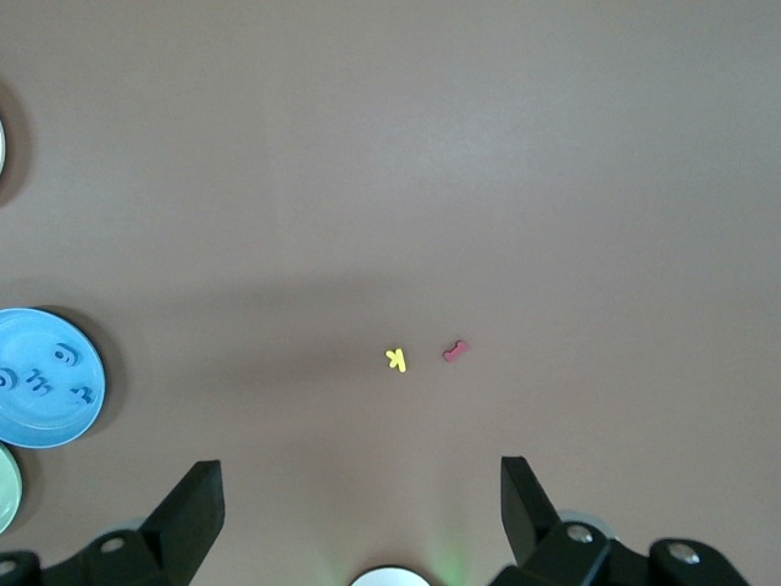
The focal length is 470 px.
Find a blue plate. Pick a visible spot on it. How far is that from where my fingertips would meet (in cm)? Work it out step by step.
Where the fingertips would meet: pixel (362, 466), depth ≈ 16.4 cm
Blue plate: pixel (53, 377), depth ≈ 64.9 cm
Forward = object depth - fingertip depth = 64.9 - 16.4 = 48.5 cm
Right of the fingertips ≈ -46.2 cm
Down from the fingertips ≈ 5.5 cm
Total distance = sqrt(forward^2 + right^2 + down^2) = sqrt(48.5^2 + (-46.2)^2 + 5.5^2) = 67.2 cm
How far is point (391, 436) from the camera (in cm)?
67.9
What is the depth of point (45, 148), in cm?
60.2
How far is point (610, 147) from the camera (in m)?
0.604
